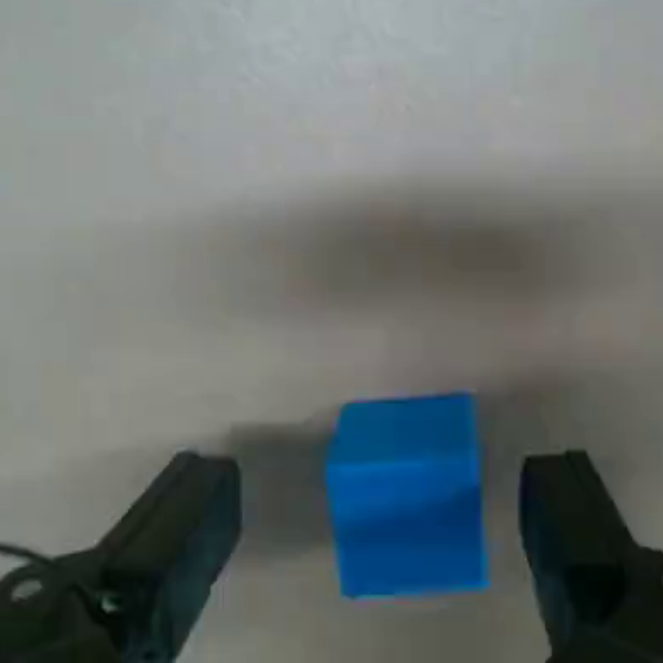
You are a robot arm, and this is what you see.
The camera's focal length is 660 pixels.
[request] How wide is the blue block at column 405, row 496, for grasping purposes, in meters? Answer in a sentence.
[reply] The width across the blue block at column 405, row 496 works out to 0.033 m.
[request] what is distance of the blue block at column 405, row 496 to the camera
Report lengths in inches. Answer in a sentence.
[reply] The range from the camera to the blue block at column 405, row 496 is 5.7 in.
